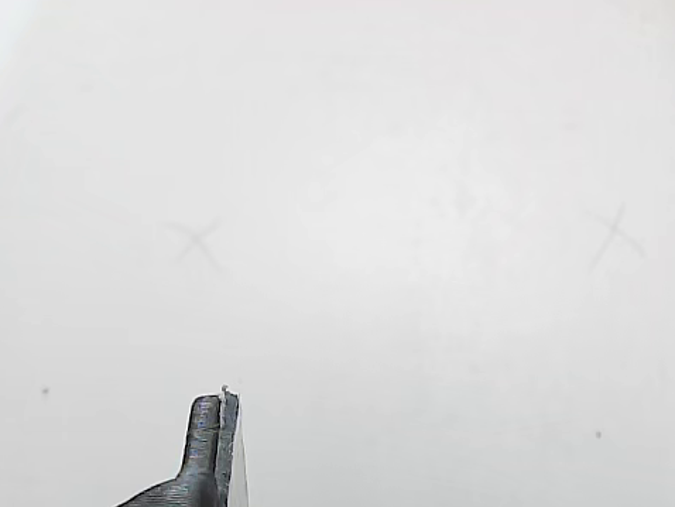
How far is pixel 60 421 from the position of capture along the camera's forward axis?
0.22m

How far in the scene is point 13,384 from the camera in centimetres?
22.7

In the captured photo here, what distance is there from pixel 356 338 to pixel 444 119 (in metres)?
0.07

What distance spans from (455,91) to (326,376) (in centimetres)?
8.9

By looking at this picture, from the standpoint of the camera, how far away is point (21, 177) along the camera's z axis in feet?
0.83

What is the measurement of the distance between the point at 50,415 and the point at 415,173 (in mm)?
112

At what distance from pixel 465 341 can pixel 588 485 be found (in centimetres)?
4.7

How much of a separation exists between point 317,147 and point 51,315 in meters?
0.08

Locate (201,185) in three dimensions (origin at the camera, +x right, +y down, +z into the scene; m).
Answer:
(-0.035, -0.018, 0.251)

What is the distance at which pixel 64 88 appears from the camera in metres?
0.26

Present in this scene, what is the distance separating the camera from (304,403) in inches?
8.96

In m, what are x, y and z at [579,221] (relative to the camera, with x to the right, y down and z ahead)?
(0.063, -0.009, 0.248)

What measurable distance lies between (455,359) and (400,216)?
4.0cm

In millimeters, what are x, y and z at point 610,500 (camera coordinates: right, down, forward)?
(65, 59, 218)

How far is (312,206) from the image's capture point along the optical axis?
24.9cm

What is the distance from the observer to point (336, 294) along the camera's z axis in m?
0.24

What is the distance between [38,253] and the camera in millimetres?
242

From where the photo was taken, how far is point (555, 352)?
23.4 cm
